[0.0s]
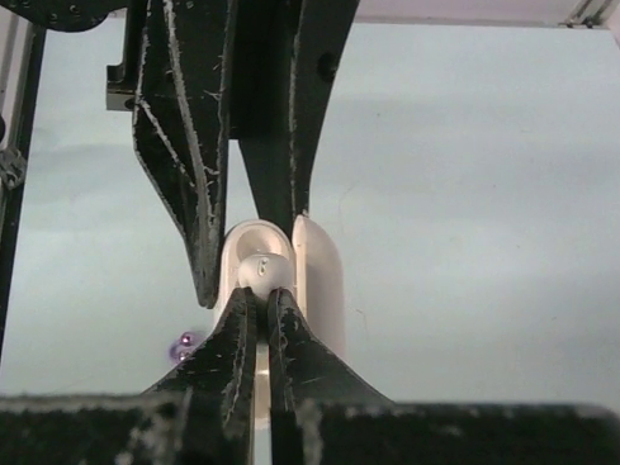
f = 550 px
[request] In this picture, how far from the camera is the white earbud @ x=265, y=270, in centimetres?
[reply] Close to 14.6 centimetres.
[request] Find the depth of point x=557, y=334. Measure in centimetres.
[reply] Roughly 52.3 centimetres.
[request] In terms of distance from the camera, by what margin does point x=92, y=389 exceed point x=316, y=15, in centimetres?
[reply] Estimated 25.7 centimetres.
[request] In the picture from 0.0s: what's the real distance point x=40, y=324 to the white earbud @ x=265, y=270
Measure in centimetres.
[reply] It comes to 37.3 centimetres.
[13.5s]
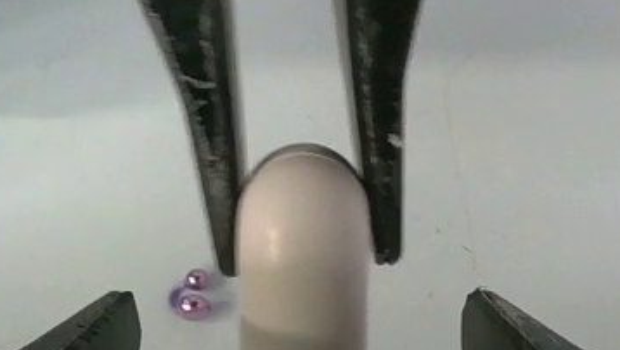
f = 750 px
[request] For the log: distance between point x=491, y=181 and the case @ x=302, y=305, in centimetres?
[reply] It comes to 34.2 centimetres.
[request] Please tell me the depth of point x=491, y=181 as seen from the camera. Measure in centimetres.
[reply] It's about 45.0 centimetres away.
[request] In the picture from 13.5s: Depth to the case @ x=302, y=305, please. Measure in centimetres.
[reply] Roughly 12.6 centimetres.
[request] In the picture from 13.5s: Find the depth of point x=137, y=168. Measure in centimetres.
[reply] Close to 45.1 centimetres.
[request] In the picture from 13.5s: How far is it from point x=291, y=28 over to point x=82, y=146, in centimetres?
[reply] That's roughly 15.5 centimetres.
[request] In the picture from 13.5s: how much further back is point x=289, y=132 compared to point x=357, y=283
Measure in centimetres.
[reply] Point x=289, y=132 is 33.2 centimetres farther back.
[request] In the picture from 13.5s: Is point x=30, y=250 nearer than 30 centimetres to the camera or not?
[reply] no
